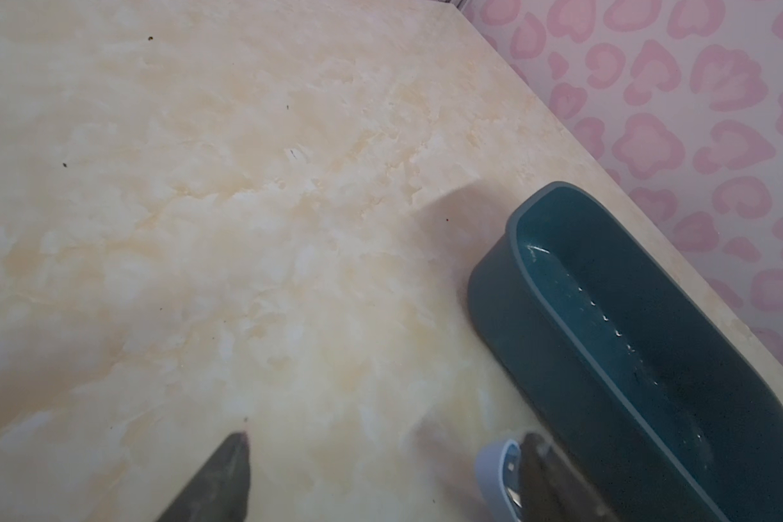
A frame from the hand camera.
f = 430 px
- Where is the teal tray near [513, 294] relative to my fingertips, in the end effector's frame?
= right by 85 mm / down by 74 mm / forward by 153 mm
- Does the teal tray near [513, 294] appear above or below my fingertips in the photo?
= above
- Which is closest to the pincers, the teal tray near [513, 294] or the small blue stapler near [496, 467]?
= small blue stapler
